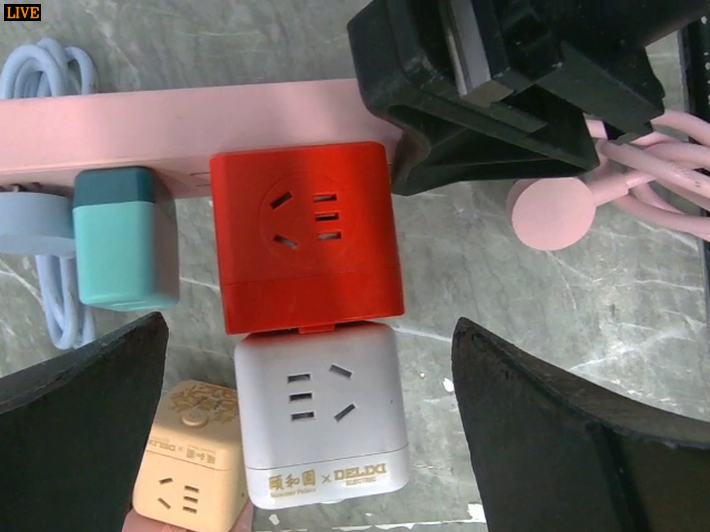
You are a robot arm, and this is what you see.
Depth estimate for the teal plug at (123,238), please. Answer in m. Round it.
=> 0.15 m.
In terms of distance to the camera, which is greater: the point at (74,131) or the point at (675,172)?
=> The point at (675,172).
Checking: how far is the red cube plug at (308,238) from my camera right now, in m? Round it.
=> 0.15 m.
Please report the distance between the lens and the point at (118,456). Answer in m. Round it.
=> 0.11 m.
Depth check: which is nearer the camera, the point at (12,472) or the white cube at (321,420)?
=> The point at (12,472).
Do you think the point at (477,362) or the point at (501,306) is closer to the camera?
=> The point at (477,362).
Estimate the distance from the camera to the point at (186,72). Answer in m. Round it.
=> 0.27 m.
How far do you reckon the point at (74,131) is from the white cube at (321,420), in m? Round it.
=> 0.13 m.
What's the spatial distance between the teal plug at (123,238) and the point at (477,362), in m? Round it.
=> 0.11 m.
